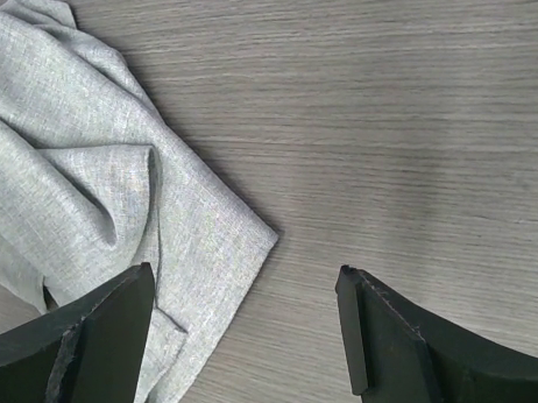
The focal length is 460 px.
how far left or right do the fingers have to go to be in line with the cloth seen at (47, 156)
[inches] Roughly is fine. Write numbers in words. Left five inches
How much reach is still needed along the approach axis to get level with the cloth seen at (47, 156)? [inches] Roughly is fine. Write numbers in words. Five inches
